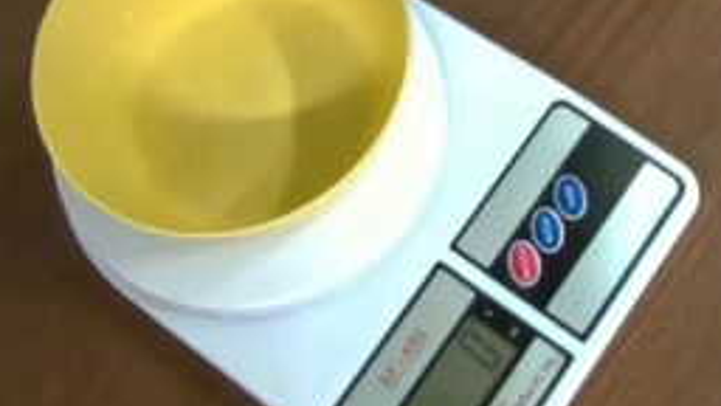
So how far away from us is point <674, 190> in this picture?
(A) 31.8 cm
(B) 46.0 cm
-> A
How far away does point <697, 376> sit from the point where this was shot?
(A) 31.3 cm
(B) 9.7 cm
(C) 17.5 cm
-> A
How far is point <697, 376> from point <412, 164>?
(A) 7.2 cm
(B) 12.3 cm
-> B
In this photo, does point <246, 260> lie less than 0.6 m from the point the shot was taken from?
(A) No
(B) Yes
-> B
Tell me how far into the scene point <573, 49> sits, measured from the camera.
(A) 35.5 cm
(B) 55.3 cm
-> A
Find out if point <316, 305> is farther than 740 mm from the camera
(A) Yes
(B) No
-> B
